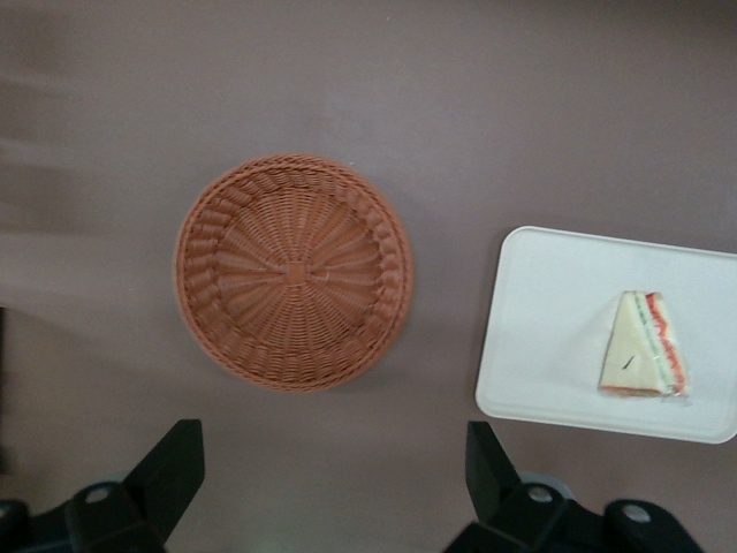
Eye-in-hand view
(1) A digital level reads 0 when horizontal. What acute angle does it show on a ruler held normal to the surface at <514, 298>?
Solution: 89 degrees
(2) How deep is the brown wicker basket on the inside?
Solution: 4.3 cm
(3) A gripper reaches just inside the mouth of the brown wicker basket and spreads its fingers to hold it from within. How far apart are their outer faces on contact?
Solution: 27.5 cm
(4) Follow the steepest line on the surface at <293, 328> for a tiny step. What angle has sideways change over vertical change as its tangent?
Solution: 89 degrees
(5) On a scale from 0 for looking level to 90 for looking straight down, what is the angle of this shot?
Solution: 82 degrees
